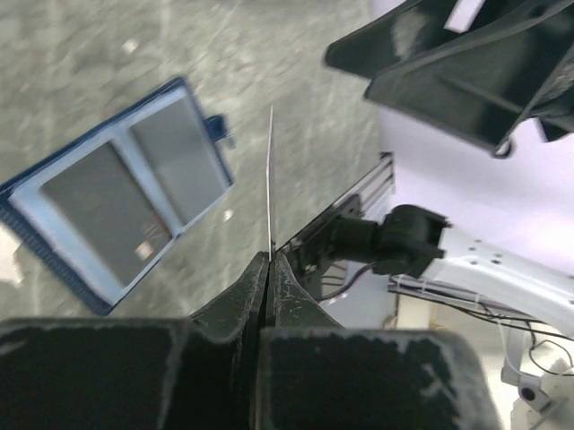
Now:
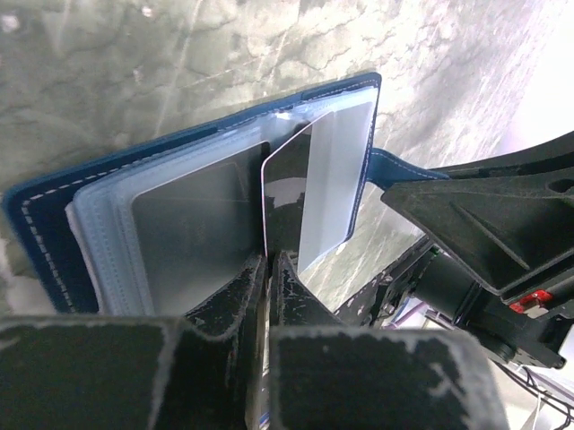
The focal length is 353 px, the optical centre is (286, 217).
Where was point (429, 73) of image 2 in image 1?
[244, 86]
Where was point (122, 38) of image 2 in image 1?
[15, 101]
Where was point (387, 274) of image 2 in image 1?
[298, 241]
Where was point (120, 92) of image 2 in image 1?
[21, 125]
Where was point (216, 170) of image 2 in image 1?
[86, 156]
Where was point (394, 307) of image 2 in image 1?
[321, 270]
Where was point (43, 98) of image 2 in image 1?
out of view
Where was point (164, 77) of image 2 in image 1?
[43, 116]
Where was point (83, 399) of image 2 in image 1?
on the gripper
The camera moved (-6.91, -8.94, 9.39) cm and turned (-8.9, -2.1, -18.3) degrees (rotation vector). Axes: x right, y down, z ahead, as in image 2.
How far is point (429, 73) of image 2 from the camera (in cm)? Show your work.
Same point in image 1: (244, 86)
Lens distortion: small
Without the rotation = (244, 86) rotated by (8.9, 2.1, 18.3) degrees = (310, 15)
Parallax in x = 310 - 429 = -119 px
Pixels from centre = 310 - 286 = 24 px
Depth = (focal length * move right - pixels from centre * move ahead) / parallax = (353 * (-6.91) - 24 * 9.39) / (-119) = (-2439.23 - 225.36) / (-119) = -2664.59 / (-119) = 22.4 cm
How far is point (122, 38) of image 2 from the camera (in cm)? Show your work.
Same point in image 1: (15, 101)
Lens distortion: small
Without the rotation = (15, 101) rotated by (8.9, 2.1, 18.3) degrees = (74, -43)
Parallax in y = -43 - 38 = -81 px
Pixels from centre = -43 - 217 = -260 px
Depth = (focal length * move down - pixels from centre * move ahead) / parallax = (353 * (-8.94) - (-260) * 9.39) / (-81) = (-3155.82 - (-2441.4)) / (-81) = -714.42 / (-81) = 8.8 cm
